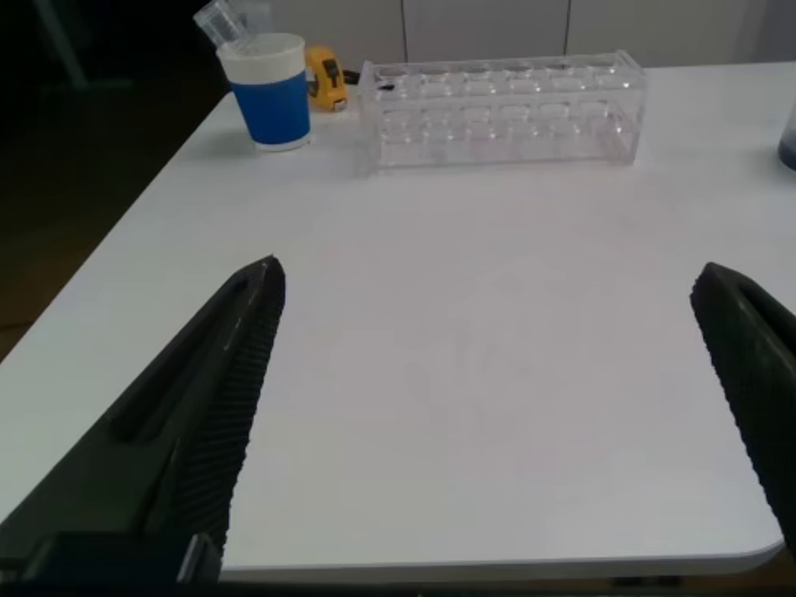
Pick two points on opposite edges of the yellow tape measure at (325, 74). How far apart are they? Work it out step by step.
True span ~ 6.8 cm
Opposite edges: (324, 46), (328, 111)
Span in the image = sqrt((328 - 324)**2 + (111 - 46)**2) = 65 px
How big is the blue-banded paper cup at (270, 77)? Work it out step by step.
True span ~ 10.6 cm
Opposite edges: (257, 37), (293, 148)
Span in the image = sqrt((293 - 257)**2 + (148 - 37)**2) = 117 px
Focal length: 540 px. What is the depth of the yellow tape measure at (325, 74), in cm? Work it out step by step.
Distance from the camera = focal length * true span / span in the image = 540 * 6.8 / 65 = 56.5 cm
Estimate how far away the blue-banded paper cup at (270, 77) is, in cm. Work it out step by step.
Distance from the camera = focal length * true span / span in the image = 540 * 10.6 / 117 = 48.9 cm
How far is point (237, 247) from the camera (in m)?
0.396
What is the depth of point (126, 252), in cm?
39.7
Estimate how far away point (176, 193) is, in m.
0.464
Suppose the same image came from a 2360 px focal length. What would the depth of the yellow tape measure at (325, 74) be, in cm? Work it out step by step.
Distance from the camera = focal length * true span / span in the image = 2360 * 6.8 / 65 = 246.9 cm
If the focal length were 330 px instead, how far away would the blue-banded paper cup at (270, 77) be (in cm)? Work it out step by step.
Distance from the camera = focal length * true span / span in the image = 330 * 10.6 / 117 = 29.9 cm
